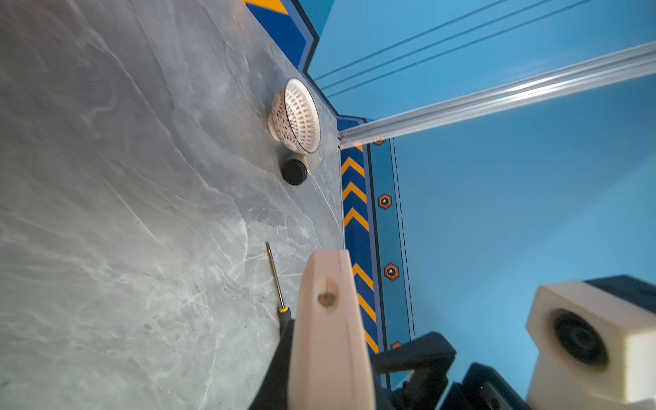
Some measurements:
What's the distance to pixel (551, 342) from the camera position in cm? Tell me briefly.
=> It's 10.7 cm away.
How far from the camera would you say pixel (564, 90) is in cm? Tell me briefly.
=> Somewhere near 54.6 cm.
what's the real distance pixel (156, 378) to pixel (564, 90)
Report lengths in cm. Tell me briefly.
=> Approximately 89.6 cm.
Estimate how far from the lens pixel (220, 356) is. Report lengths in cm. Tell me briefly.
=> The camera is 25.9 cm from pixel (220, 356).
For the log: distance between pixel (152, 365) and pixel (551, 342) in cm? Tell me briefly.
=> About 28.0 cm, straight-line.
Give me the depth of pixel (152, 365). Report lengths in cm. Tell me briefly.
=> I'd say 20.0 cm.
